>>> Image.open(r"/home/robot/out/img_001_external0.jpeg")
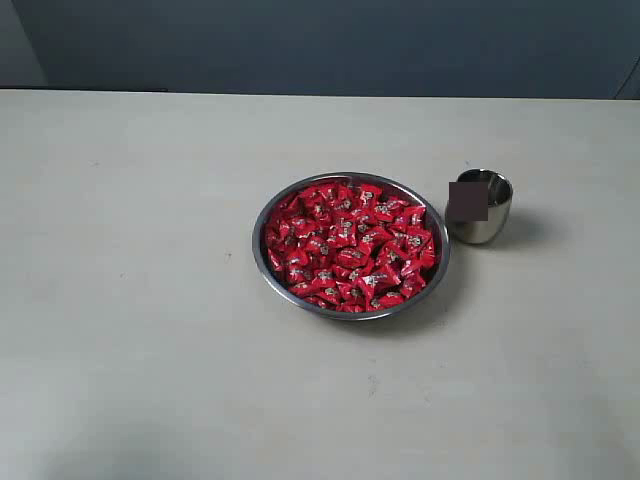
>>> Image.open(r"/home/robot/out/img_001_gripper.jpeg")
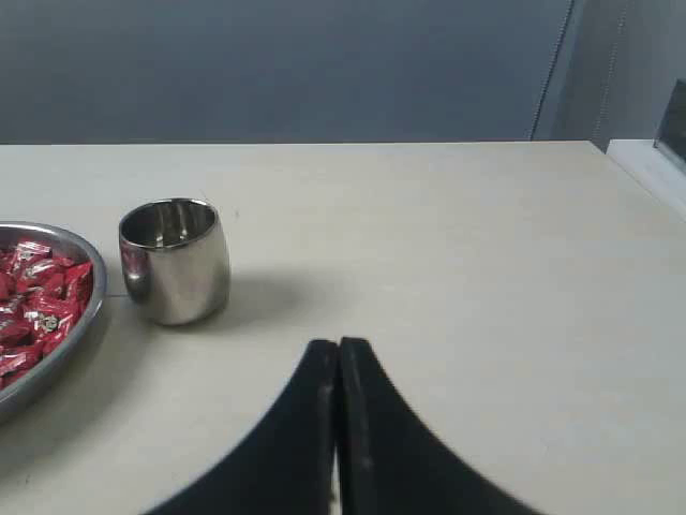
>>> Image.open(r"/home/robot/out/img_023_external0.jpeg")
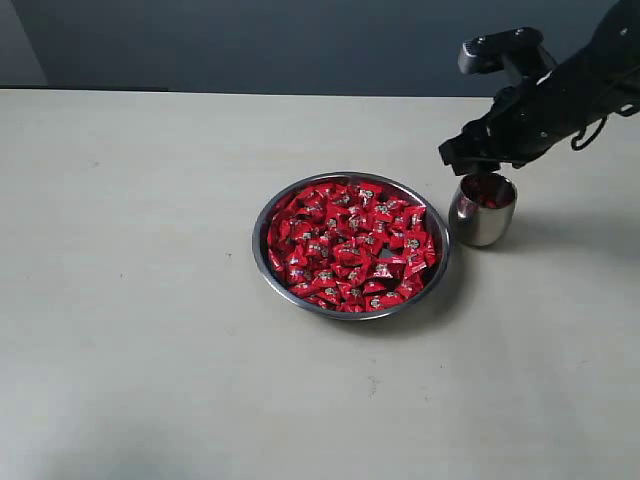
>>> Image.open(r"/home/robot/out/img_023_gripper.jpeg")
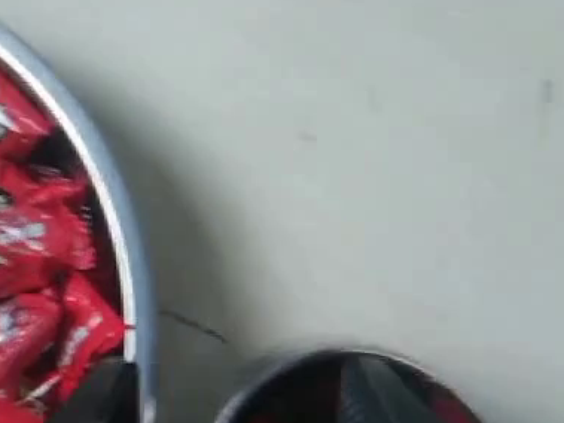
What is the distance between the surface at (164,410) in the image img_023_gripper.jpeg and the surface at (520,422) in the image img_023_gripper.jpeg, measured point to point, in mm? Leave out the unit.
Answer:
110
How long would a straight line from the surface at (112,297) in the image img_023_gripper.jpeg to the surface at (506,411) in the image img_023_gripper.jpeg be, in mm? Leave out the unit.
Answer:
126
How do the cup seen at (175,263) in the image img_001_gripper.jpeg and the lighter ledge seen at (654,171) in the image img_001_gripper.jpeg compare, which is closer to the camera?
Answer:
cup
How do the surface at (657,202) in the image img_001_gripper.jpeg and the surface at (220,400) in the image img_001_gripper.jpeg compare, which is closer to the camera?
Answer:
surface at (220,400) in the image img_001_gripper.jpeg
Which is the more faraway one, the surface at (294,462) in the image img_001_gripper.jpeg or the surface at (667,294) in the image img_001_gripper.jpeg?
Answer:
surface at (667,294) in the image img_001_gripper.jpeg
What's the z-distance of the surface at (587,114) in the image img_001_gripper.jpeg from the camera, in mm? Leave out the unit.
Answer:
931
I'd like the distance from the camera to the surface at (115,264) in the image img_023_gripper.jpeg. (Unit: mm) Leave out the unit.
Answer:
204
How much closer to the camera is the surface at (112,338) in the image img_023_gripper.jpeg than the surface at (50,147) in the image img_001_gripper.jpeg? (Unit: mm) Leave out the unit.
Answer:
451
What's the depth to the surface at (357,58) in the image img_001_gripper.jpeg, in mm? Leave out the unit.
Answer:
887
